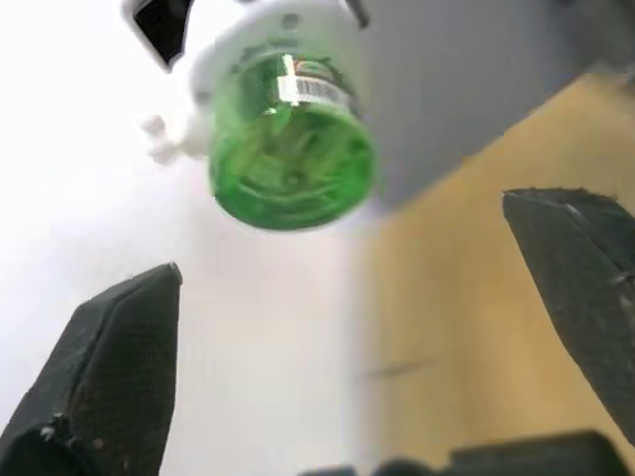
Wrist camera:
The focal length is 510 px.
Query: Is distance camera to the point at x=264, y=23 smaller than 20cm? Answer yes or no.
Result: yes
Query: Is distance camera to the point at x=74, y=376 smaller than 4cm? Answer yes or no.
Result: no
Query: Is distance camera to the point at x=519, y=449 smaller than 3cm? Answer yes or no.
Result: no
